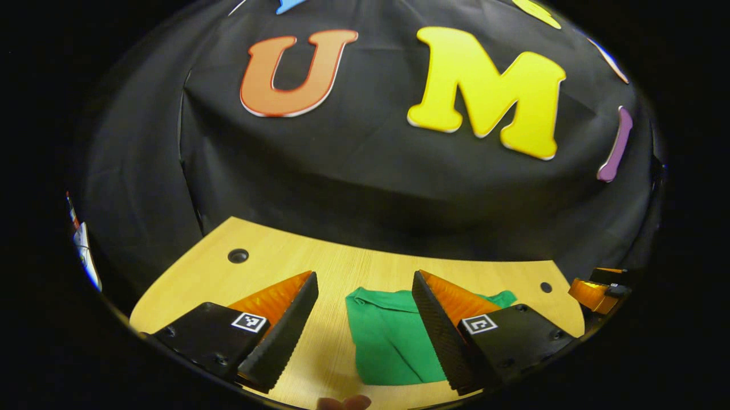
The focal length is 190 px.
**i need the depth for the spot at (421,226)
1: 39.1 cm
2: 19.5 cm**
1

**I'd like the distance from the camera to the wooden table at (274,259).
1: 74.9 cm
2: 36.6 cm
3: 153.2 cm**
2

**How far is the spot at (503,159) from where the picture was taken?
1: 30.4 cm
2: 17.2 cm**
1

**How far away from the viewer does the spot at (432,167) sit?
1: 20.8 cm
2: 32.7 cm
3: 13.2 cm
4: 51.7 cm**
2

